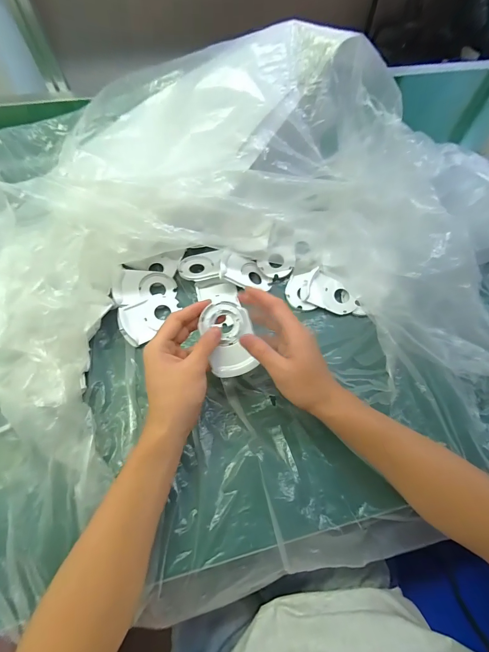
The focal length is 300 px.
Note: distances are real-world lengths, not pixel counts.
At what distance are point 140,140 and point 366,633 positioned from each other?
64.8 centimetres

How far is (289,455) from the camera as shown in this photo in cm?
34.0

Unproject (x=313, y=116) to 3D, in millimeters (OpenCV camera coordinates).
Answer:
(97, -288, 420)

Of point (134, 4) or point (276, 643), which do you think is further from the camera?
point (134, 4)

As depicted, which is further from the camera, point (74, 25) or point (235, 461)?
point (74, 25)

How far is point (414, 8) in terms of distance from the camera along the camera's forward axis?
128.3 cm

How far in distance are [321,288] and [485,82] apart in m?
2.493

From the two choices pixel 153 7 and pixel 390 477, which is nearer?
pixel 390 477

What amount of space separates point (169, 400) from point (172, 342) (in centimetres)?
6.4

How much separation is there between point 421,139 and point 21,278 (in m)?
0.583

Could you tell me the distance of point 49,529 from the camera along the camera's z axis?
28.3cm

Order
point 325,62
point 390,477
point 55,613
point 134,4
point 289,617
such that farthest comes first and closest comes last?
point 134,4 > point 325,62 > point 289,617 > point 390,477 > point 55,613

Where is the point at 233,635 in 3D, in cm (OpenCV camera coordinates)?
(-1.3, 39.7, 37.5)

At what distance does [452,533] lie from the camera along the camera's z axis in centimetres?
28.6

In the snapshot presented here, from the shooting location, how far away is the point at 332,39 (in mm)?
382

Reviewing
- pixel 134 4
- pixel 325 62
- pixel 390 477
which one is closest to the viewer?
pixel 390 477

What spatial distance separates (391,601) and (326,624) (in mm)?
87

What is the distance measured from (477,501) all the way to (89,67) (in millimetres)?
1507

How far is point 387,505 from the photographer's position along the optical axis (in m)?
0.318

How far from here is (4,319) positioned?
309 mm

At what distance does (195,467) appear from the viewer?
0.336 metres

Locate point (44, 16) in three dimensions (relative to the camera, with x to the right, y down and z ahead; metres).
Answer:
(-0.596, -0.923, 0.951)

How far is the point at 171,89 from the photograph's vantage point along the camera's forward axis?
0.419 metres
